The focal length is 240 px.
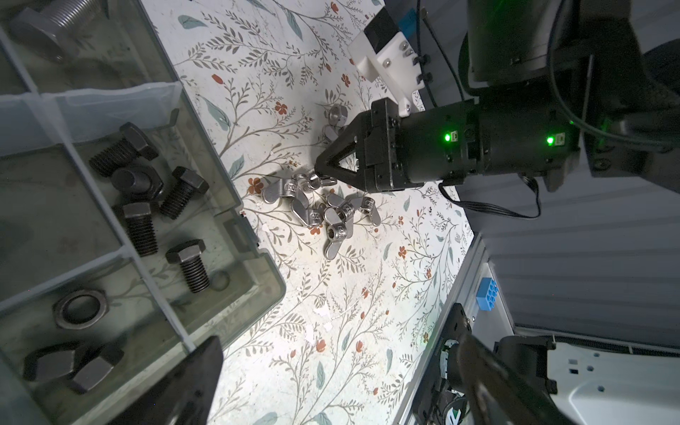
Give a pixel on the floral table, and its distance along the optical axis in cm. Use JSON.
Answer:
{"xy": [331, 331], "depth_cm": 25.9}

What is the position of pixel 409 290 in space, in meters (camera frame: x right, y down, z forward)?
(0.105, 0.110, 0.361)

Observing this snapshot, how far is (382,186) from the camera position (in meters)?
0.19

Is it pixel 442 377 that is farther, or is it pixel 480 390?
pixel 442 377

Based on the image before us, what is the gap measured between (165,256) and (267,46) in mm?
225

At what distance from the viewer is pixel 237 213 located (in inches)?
6.49

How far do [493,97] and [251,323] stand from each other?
0.716ft

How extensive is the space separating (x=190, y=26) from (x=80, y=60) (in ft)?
0.29

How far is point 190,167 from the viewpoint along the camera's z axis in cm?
19.2

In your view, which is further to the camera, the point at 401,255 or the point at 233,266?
the point at 401,255

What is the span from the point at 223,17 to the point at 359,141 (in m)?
0.18

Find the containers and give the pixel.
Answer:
(44, 205)

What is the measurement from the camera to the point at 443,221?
466 millimetres

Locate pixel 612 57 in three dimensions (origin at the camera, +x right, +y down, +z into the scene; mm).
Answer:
(144, -77, 126)

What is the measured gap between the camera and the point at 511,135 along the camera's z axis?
0.531ft

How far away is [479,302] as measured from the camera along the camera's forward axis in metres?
0.50

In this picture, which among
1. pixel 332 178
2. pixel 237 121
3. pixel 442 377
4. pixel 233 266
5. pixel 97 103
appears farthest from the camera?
pixel 442 377

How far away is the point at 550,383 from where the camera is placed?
26.7 cm

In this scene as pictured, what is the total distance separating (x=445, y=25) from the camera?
447 millimetres

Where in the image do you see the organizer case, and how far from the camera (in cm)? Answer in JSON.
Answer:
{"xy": [258, 272], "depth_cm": 19.8}
